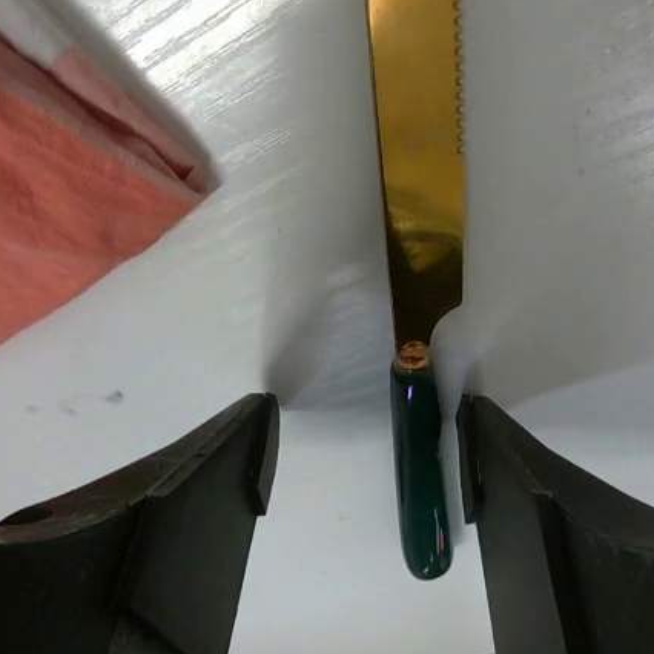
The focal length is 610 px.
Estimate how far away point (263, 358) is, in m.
0.144
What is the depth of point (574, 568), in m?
0.064
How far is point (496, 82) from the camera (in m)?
0.102
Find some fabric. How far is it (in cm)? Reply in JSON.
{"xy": [29, 177], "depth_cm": 10.6}
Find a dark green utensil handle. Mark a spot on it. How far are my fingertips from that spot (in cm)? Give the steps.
Where the fingertips would meet: at (366, 411), depth ≈ 14.9 cm
Dark green utensil handle: at (426, 536), depth ≈ 16.3 cm
Ahead = object depth − fingertip depth = 16.3 − 14.9 = 1.4 cm
Right of the fingertips ≈ 1.6 cm
Down from the fingertips ≈ 3.6 cm
Straight-line distance = √(ahead² + right² + down²) = √(1.4² + 1.6² + 3.6²) = 4.2 cm
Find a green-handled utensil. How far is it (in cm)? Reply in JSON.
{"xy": [415, 31], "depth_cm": 9.5}
